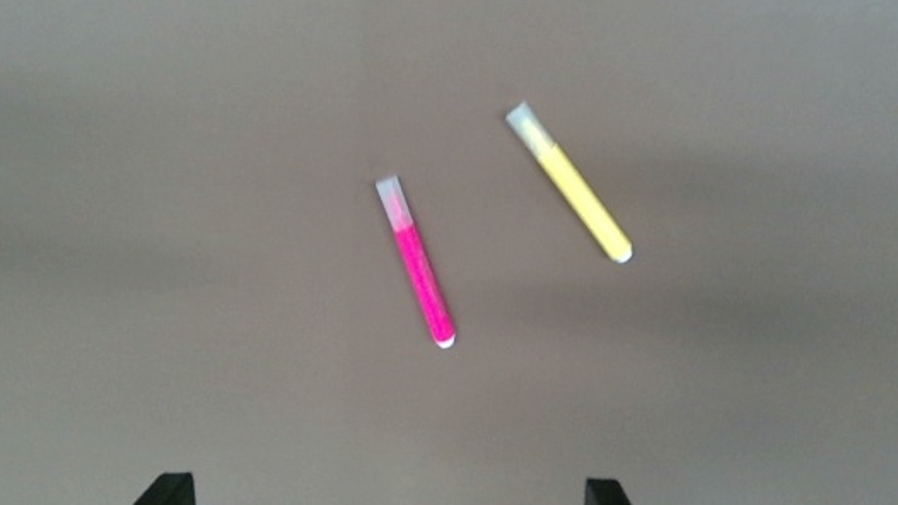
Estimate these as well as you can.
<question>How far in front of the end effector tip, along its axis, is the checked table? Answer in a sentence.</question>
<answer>I can't see the checked table here.</answer>
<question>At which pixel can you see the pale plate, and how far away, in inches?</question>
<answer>I can't answer that: there isn't a pale plate in the photo.</answer>
